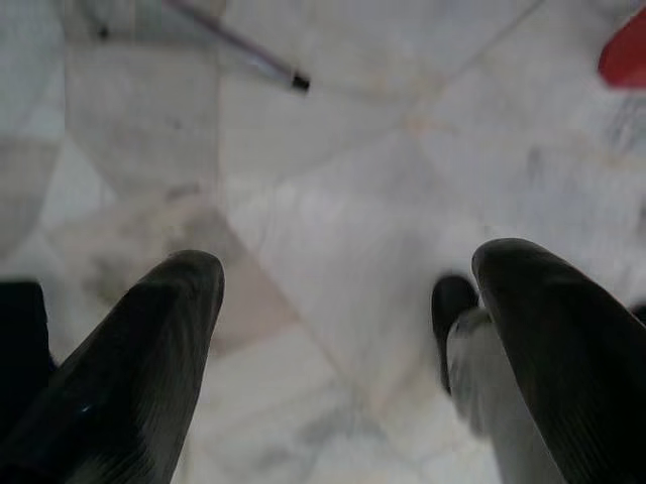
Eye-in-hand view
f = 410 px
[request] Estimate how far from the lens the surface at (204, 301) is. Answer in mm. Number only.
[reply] 85
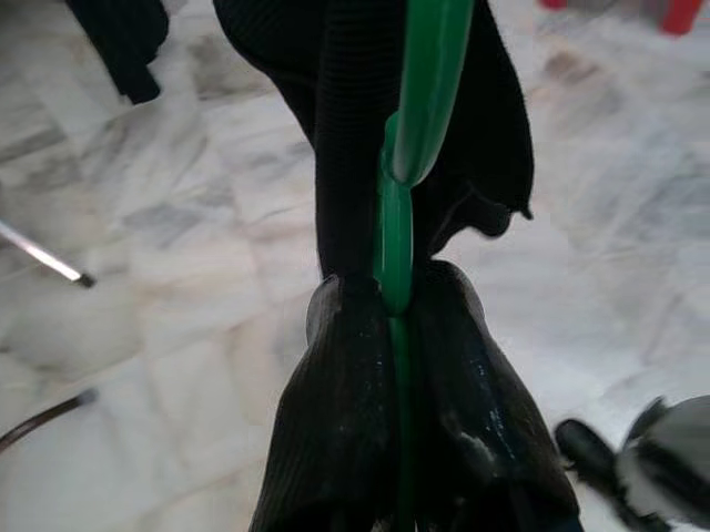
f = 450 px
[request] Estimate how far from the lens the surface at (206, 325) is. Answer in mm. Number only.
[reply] 861
